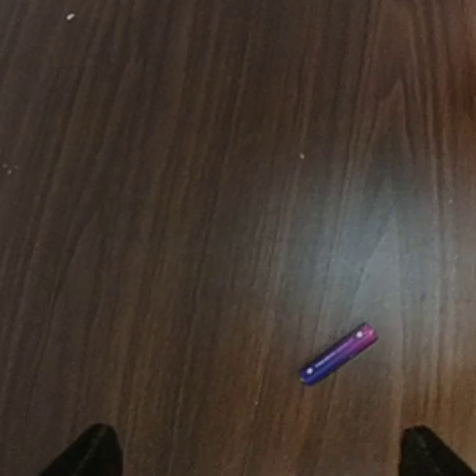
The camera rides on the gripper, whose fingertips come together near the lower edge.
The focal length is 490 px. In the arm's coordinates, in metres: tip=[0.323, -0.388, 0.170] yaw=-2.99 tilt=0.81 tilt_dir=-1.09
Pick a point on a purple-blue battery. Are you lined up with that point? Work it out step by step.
Purple-blue battery: pixel (363, 335)
Going straight down, the gripper lands at: (356, 398)
Gap right in the image ≈ 0.005 m
Gap up in the image ≈ 0.033 m
Image right, in the arm's axes = (cos(yaw), sin(yaw)) = (cos(-2.99), sin(-2.99)) = (-0.989, -0.151)
Image up, in the arm's axes = (-sin(yaw), cos(yaw)) = (0.151, -0.989)
Move = gap right · image right + gap up · image up = 0.005 · (-0.989, -0.151) + 0.033 · (0.151, -0.989) = (0.000, -0.033) m
New position = tip + move = (0.323, -0.388) + (0.000, -0.033) = (0.323, -0.421) m
Length of the move = √(0.000² + (-0.033)²) = 0.033 m
Lined up (within 0.02 m)? 0.033 ≥ 0.02, so no
